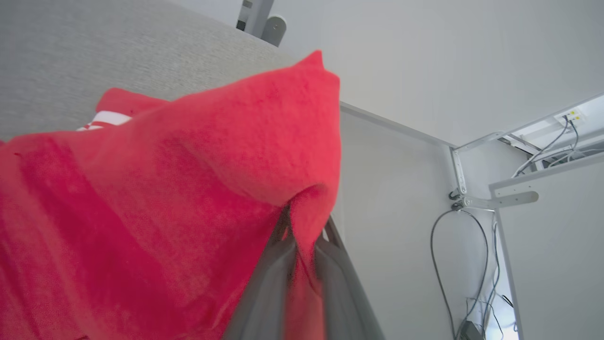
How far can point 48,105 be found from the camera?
16.8cm

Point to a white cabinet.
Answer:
(551,245)

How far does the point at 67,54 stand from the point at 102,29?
0.139ft

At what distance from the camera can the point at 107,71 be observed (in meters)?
0.197

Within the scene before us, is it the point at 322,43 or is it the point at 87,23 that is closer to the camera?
the point at 87,23

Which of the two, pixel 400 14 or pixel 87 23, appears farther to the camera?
pixel 400 14

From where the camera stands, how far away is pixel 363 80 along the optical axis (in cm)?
67.4

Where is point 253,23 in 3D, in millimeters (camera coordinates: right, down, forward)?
(-95, -292, 463)

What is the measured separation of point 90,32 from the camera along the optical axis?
20.2cm

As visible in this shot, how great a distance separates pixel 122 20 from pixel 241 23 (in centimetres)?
27.2

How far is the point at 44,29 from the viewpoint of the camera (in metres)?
0.183

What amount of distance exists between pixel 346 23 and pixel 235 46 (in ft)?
1.134

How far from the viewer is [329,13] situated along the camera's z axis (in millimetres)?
497

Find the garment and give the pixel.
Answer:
(197, 189)

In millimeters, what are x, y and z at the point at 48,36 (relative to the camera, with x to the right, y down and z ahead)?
(-212, -112, 183)

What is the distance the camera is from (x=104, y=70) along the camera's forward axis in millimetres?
196

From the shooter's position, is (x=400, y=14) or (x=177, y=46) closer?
(x=177, y=46)

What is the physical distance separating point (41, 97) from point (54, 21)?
8.0 cm

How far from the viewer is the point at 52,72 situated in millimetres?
176
